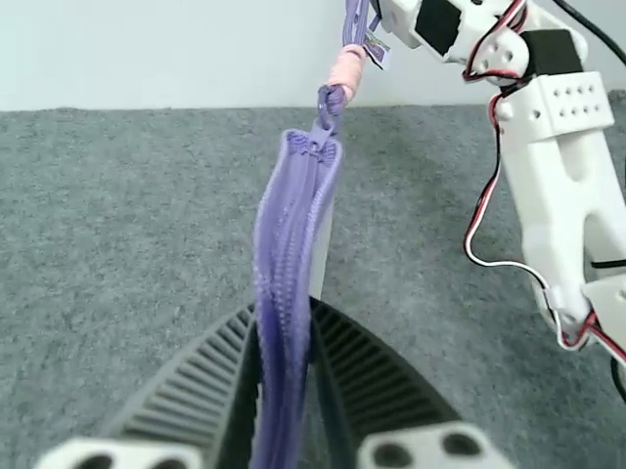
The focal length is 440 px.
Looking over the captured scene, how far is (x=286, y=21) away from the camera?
483 millimetres

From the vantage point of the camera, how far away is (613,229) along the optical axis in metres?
0.254

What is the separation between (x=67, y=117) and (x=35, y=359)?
0.290 m

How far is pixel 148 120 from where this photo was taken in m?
0.503

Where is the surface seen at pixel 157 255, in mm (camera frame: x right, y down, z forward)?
(-132, 17, 380)

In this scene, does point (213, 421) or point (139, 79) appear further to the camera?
point (139, 79)

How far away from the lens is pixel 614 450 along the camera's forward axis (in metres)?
0.322

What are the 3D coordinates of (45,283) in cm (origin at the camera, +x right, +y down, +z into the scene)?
(-20.7, 3.8, 34.6)

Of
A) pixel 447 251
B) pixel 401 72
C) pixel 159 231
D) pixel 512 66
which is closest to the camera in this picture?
pixel 512 66

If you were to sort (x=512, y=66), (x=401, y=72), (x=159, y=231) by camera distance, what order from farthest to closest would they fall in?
(x=401, y=72), (x=159, y=231), (x=512, y=66)

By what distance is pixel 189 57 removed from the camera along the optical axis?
483mm

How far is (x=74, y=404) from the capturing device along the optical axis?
0.291 m

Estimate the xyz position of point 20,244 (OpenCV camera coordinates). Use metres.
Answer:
(-0.241, 0.008, 0.366)

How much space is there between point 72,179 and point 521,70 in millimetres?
391

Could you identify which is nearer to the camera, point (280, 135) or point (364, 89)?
point (280, 135)

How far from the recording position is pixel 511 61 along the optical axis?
0.244 m

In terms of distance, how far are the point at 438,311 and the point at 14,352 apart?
327 mm

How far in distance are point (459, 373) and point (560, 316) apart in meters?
0.118

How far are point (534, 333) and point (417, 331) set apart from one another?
106 millimetres

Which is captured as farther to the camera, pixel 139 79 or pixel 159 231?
pixel 139 79

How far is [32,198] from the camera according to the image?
401mm

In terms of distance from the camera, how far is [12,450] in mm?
267

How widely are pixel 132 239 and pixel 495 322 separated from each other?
1.064 feet
